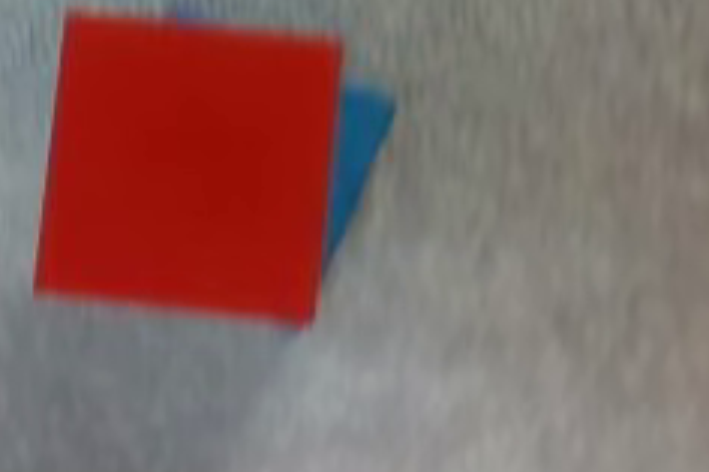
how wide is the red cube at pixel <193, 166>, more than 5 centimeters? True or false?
false
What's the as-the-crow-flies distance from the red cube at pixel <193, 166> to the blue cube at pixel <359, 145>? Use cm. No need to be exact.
7 centimeters
